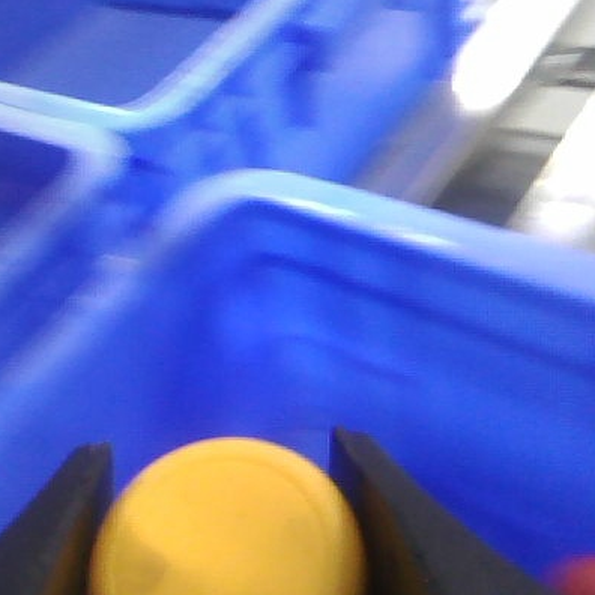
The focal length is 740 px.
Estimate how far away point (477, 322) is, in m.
0.23
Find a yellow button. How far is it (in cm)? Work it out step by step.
Position in the image: (230, 565)
Endpoints: (93, 554), (362, 554)
Size in the image = 362 - 93 = 269 px
Actual size ≈ 3.3 cm
Depth = focal length · actual size / size in the image = 740 · 3.3 / 269 = 9.1 cm
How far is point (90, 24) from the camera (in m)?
0.74
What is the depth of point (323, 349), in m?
0.31
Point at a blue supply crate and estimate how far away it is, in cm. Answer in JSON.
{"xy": [223, 57], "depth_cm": 33.5}
